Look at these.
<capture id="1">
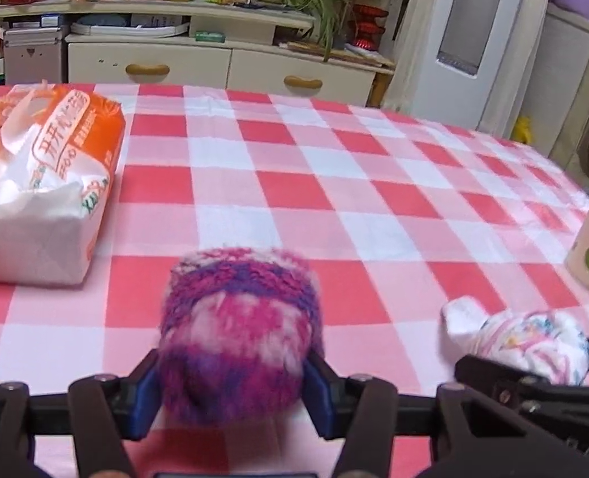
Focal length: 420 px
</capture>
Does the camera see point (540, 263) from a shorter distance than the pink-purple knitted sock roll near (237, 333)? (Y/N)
N
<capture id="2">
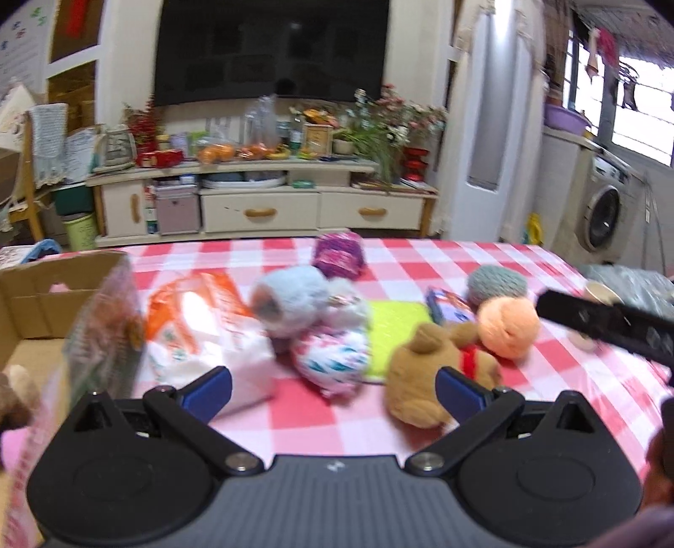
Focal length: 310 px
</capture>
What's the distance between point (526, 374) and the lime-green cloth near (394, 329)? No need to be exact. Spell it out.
six inches
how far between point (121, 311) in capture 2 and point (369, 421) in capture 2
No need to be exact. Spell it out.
nine inches
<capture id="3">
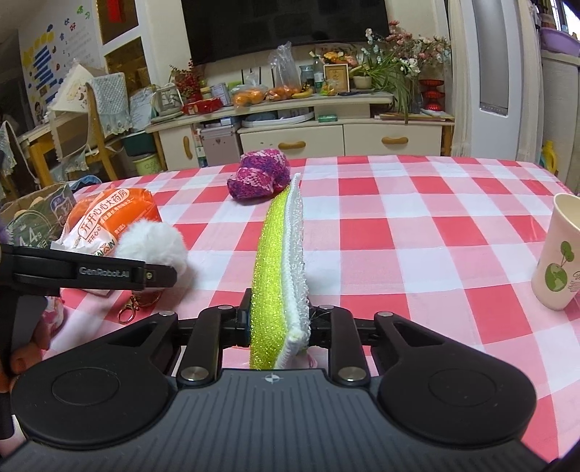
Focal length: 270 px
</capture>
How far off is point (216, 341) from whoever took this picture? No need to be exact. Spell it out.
three inches
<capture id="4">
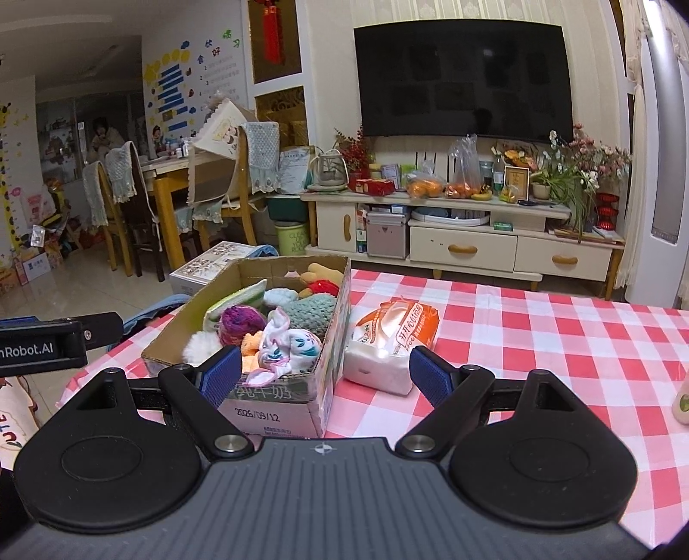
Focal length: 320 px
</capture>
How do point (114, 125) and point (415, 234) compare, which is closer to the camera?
point (415, 234)
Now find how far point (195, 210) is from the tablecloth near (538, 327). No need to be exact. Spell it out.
seventy-four inches
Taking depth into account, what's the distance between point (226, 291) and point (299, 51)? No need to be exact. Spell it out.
seventy-one inches
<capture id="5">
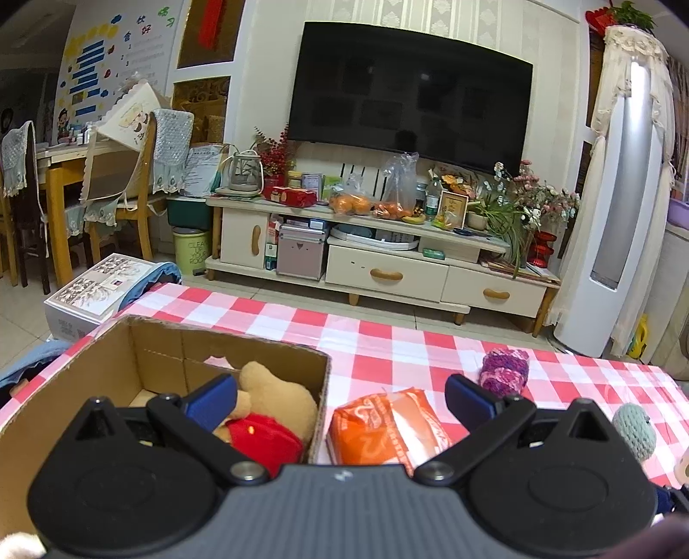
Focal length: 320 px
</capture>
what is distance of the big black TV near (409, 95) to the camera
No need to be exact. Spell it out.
forty-nine inches
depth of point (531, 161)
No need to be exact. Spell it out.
fifty-two inches
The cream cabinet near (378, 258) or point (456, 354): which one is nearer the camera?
point (456, 354)
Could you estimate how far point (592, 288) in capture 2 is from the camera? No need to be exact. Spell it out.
thirteen inches
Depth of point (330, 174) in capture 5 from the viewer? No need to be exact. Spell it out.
fifty-nine inches
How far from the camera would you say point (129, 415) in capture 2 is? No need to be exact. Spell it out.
three inches
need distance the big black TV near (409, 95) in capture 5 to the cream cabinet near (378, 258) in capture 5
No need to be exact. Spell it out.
thirty-one inches
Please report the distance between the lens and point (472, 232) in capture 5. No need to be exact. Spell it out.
fifty-three inches
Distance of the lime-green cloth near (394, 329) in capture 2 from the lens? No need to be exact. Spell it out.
twelve inches
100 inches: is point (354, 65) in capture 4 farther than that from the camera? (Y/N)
N
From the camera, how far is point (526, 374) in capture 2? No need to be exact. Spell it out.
eleven inches
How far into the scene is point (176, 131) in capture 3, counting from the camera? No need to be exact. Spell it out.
fifty-six inches
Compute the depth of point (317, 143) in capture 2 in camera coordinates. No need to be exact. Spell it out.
fifty-two inches
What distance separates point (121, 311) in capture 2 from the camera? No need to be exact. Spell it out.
eight inches
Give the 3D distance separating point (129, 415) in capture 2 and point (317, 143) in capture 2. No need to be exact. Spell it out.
fifty-seven inches
